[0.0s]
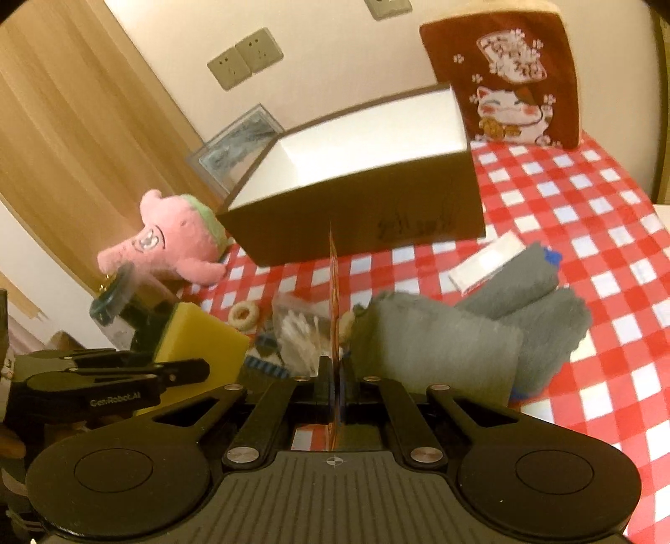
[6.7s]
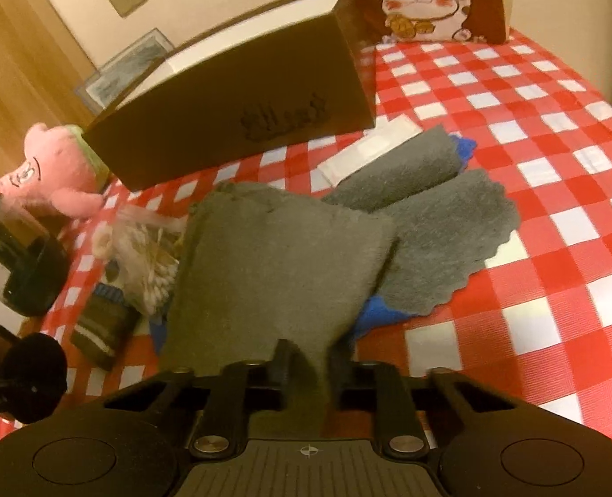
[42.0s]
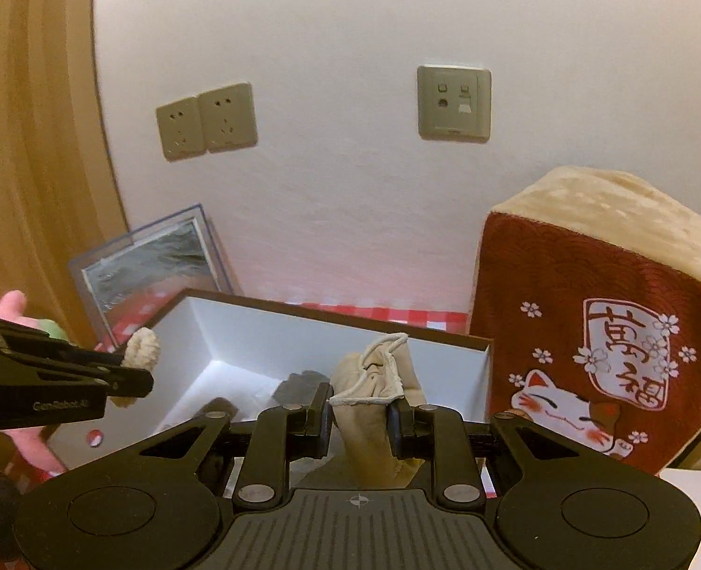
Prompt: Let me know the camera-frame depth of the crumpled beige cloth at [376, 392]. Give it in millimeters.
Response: 126 mm

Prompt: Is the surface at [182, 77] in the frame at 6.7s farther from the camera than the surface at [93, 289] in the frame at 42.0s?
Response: no

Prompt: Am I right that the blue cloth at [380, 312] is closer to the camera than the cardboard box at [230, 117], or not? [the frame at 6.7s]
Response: yes

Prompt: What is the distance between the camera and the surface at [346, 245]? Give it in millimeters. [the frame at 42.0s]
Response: 483 mm

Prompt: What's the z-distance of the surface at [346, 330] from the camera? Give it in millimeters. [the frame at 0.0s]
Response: 307 mm

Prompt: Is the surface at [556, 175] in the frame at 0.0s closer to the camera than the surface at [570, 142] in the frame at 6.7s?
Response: no

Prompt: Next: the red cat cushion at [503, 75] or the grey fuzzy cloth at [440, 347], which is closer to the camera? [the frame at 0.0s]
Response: the grey fuzzy cloth

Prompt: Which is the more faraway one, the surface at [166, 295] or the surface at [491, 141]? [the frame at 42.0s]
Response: the surface at [166, 295]

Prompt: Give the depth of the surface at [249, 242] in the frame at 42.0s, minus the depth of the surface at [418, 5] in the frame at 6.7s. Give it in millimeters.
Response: 186 mm

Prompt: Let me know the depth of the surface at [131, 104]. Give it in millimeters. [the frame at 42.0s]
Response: 427 mm

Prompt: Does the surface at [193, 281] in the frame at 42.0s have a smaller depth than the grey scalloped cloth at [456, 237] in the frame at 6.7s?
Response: no

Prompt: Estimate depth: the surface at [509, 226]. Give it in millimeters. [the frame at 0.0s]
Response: 321 mm

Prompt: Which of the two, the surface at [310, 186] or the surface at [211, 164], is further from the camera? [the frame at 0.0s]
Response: the surface at [211, 164]

